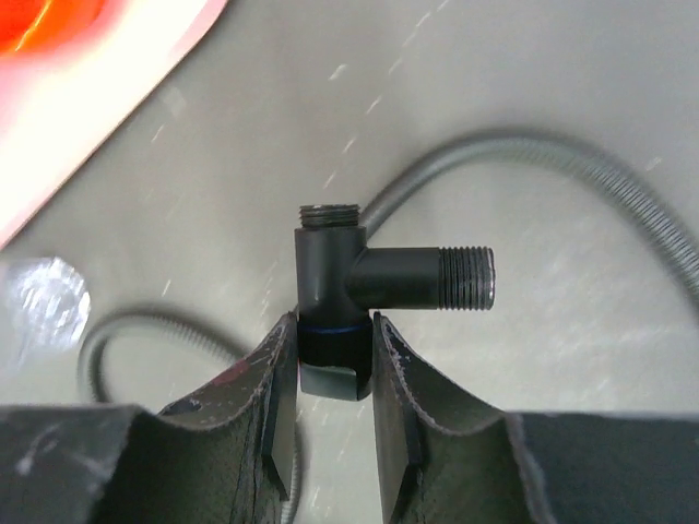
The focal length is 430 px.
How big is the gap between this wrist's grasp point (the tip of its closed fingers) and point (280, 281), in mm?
135

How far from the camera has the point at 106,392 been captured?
1.094 feet

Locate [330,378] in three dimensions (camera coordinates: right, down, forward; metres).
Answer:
(-0.006, 0.036, 0.136)

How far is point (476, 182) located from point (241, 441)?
210 millimetres

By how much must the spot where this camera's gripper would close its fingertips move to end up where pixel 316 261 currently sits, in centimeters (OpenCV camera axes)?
(-0.6, -2.1, -1.8)

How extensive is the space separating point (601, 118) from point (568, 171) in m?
0.030

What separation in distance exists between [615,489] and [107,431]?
1.51 inches

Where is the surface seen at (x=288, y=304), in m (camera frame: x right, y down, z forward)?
(-0.039, 0.025, 0.278)

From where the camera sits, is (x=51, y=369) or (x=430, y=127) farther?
(x=51, y=369)

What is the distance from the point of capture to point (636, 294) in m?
0.223

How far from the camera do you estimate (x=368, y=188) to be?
0.251m

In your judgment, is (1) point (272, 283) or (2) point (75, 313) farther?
(2) point (75, 313)

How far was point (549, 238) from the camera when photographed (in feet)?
0.754

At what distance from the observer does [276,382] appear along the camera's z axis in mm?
91

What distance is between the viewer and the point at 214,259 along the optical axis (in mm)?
287

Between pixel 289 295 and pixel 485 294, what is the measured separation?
171 millimetres

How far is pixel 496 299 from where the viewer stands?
0.242 metres

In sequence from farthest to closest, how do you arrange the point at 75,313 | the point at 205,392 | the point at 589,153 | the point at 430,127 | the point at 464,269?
the point at 75,313 > the point at 430,127 > the point at 589,153 > the point at 464,269 > the point at 205,392

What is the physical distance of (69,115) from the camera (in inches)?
10.43

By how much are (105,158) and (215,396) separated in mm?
280

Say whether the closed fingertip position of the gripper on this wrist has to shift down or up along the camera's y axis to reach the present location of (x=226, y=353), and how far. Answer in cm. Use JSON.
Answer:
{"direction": "down", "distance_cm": 4.1}

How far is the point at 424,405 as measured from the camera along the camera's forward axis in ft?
0.248

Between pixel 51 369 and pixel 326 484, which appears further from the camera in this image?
pixel 51 369

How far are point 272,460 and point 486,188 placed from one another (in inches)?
7.80

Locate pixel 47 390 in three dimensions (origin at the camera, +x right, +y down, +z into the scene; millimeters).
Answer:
(-250, 103, 351)

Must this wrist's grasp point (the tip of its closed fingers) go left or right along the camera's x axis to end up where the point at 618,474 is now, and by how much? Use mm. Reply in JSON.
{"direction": "right", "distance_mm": 24}

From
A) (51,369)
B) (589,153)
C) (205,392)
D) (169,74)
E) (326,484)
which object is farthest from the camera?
(51,369)
